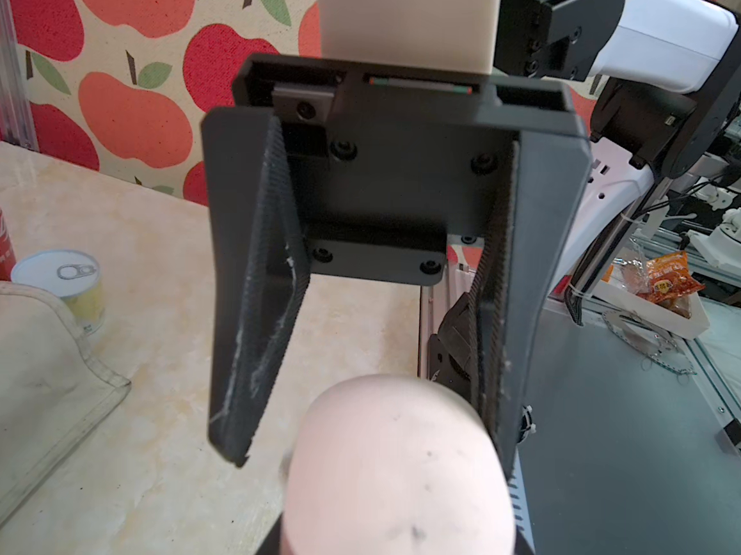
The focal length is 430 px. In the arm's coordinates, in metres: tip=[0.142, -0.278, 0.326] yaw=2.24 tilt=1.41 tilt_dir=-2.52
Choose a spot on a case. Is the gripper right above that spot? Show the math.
Case: at (395, 505)
Where the gripper would land: (393, 524)
Gap right in the picture ≈ -0.007 m
Gap up in the picture ≈ -0.011 m (measured parallel to the ground, though from here the point appears above the landing spot)
Picture right, in the arm's axes = (cos(yaw), sin(yaw)) = (cos(2.24), sin(2.24)) = (-0.620, 0.784)
Picture up, in the arm's axes = (-sin(yaw), cos(yaw)) = (-0.784, -0.620)
Move = gap right × picture right + gap up × picture up = -0.007 × (-0.620, 0.784) + (-0.011) × (-0.784, -0.620) = (0.013, 0.001) m
Goal = tip + move = (0.142, -0.278) + (0.013, 0.001) = (0.155, -0.277) m
Distance to move = √(0.013² + 0.001²) = 0.013 m
Lined up (within 0.02 m)? 0.013 < 0.02, so yes
